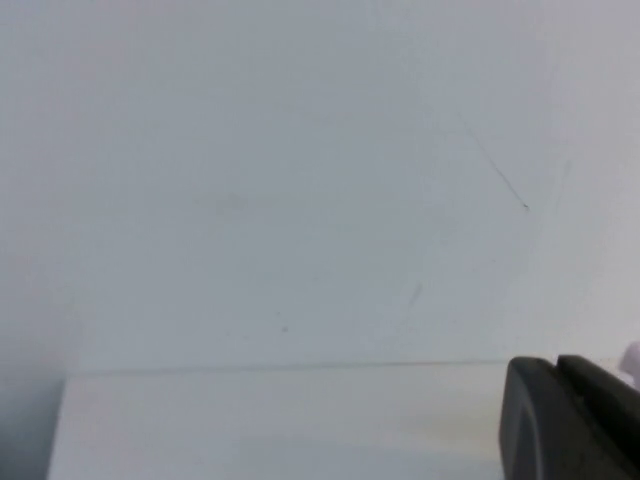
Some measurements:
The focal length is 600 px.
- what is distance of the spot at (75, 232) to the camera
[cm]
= 52.4
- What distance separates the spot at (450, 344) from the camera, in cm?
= 68.0
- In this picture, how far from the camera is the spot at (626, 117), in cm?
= 59.0
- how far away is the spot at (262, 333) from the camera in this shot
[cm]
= 61.8
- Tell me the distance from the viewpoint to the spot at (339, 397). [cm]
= 62.2
